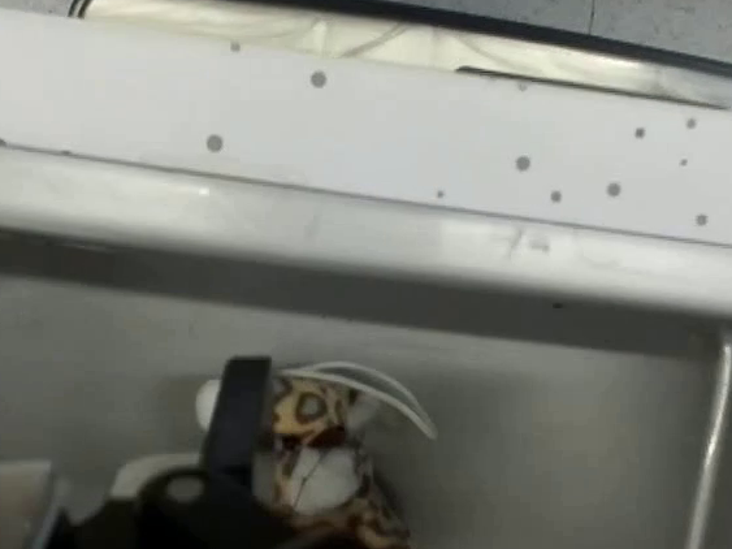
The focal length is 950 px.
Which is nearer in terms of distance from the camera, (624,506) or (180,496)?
(180,496)

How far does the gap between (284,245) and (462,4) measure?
620 mm

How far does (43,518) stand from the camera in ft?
0.331

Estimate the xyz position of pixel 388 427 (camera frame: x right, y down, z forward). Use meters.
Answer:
(0.006, 0.041, 0.252)

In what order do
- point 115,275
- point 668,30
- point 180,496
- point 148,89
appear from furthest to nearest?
point 668,30 → point 115,275 → point 148,89 → point 180,496

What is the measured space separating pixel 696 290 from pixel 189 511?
0.119 m

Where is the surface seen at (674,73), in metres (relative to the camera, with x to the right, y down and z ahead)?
(0.102, -0.067, 0.316)

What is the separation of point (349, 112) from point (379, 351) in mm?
87

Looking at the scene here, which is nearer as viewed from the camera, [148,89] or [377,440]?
[148,89]

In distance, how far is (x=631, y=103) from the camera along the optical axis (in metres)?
0.183

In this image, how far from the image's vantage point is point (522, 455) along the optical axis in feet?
0.840

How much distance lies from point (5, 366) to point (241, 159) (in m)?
0.101

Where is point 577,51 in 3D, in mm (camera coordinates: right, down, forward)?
(70, -74, 314)

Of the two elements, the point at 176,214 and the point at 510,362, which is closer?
the point at 176,214

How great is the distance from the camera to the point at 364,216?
179 mm

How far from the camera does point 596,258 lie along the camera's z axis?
0.602ft

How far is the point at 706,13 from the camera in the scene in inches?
30.39

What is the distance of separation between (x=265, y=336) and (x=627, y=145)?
106 millimetres

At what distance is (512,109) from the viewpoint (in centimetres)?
18.1

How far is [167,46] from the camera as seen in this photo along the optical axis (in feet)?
0.573

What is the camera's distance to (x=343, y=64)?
0.583 ft

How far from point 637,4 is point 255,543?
748 millimetres

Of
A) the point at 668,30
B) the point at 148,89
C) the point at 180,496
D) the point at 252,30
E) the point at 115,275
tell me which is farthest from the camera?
the point at 668,30
